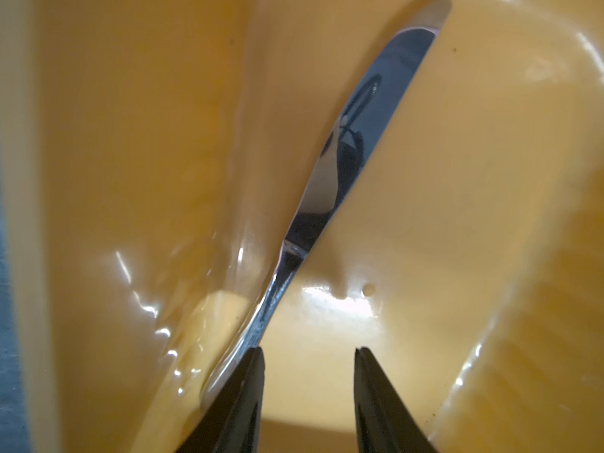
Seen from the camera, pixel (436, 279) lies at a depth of 11.5 cm.
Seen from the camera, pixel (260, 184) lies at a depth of 9.7 cm.
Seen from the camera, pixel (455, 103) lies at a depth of 8.9 cm.
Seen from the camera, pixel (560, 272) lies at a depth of 10.3 cm.
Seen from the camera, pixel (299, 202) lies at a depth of 10.0 cm.
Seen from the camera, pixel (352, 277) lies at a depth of 11.3 cm.
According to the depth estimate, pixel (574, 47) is 8.4 cm from the camera.
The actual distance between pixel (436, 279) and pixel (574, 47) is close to 9.3 cm.
